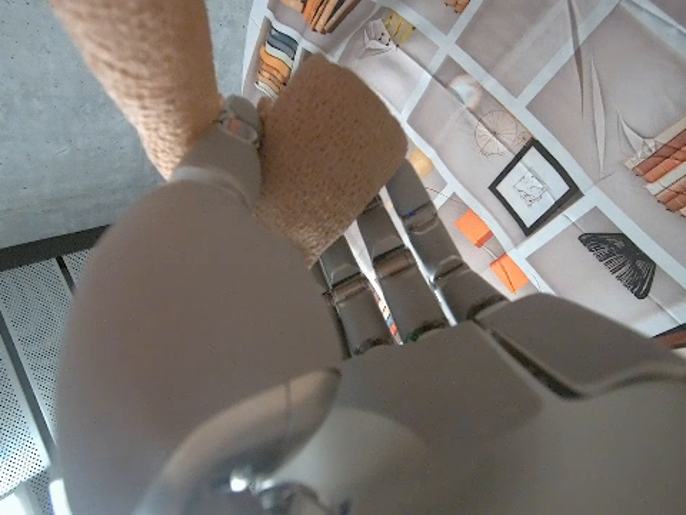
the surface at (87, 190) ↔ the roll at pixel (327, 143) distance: 129 cm
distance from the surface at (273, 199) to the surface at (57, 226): 138 cm
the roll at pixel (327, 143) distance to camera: 12 cm
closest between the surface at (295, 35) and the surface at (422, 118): The surface at (422, 118)
